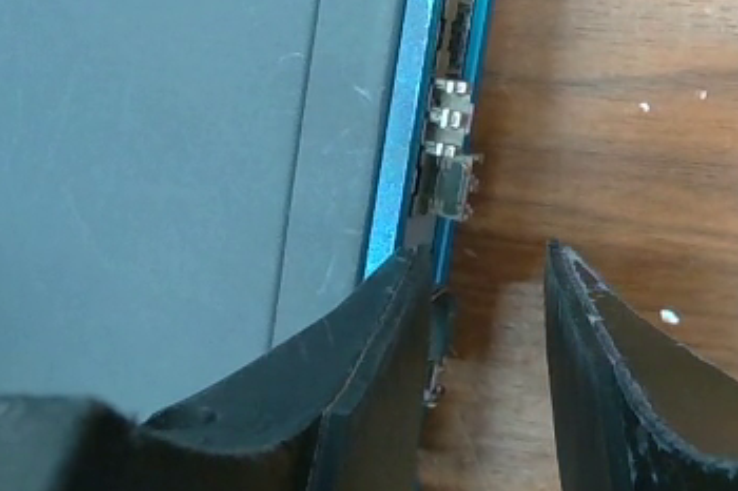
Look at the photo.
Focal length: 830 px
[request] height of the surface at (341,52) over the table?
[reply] About 0.043 m.
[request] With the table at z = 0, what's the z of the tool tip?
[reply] About 0.032 m.
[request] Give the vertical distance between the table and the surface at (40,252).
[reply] About 0.043 m.
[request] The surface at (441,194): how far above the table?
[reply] About 0.021 m.
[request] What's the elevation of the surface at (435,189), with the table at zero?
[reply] About 0.023 m.
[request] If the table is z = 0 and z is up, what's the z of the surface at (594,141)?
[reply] About 0.000 m.
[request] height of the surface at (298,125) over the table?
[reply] About 0.043 m.
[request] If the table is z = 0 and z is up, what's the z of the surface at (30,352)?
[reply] About 0.043 m.
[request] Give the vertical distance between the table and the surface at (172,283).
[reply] About 0.043 m.
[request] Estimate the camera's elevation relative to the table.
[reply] About 0.173 m.
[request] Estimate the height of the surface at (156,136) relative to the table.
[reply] About 0.043 m.
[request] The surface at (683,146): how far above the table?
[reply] About 0.000 m.
